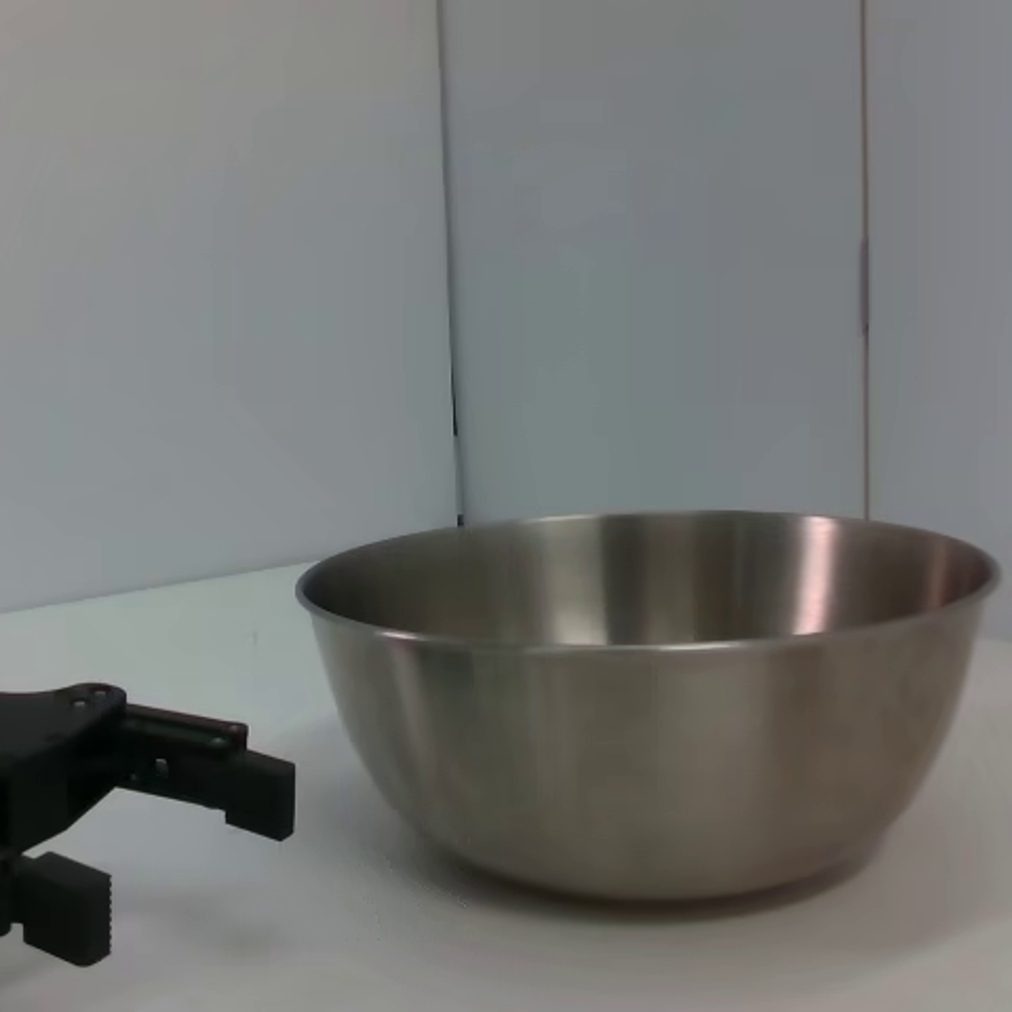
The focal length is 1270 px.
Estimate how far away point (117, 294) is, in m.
0.846
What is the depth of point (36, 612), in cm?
83.1
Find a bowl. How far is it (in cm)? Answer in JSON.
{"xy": [650, 696], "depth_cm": 32.9}
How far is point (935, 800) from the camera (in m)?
0.454
